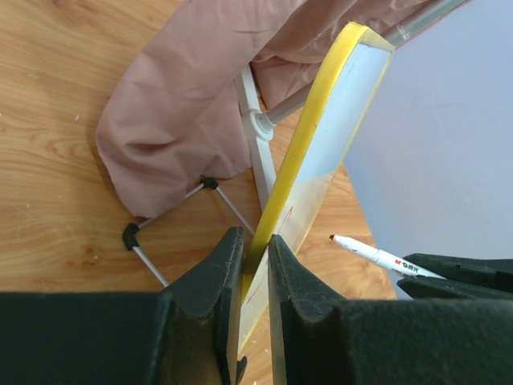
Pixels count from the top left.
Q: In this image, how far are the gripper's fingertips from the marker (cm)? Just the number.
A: 9.8
